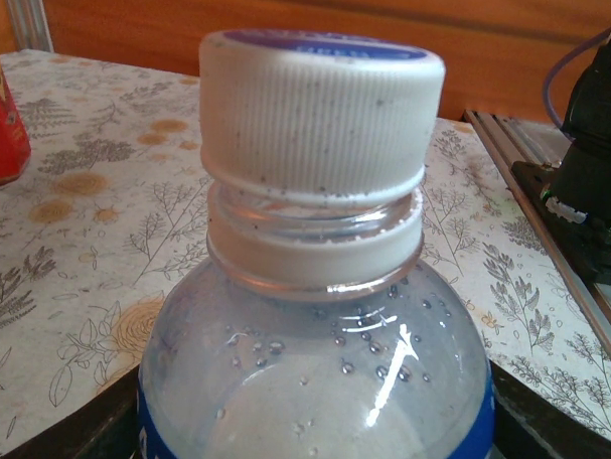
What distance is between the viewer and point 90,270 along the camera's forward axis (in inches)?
9.48

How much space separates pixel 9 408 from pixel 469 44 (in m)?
0.66

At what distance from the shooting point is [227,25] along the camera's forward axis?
0.61 m

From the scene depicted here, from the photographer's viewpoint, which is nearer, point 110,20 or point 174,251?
point 174,251

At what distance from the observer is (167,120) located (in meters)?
0.45

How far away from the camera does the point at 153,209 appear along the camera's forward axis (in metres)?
0.30

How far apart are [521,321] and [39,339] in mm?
278

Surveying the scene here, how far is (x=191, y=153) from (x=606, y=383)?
0.37 m

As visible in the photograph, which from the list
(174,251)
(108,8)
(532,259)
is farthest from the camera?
(108,8)

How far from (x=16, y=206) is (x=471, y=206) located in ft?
1.24

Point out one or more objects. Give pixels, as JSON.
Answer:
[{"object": "cap", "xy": [322, 116]}, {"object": "bottle", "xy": [317, 388]}]

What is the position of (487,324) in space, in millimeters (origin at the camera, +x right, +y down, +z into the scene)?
(114, 60, 245)

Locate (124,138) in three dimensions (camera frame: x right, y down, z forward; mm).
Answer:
(-184, -93, 398)

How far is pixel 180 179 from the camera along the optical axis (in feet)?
1.13

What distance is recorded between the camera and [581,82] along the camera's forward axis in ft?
1.02

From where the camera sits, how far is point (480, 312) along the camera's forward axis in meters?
0.25

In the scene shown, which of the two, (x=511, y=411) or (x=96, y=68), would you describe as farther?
(x=96, y=68)

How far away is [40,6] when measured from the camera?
0.63m
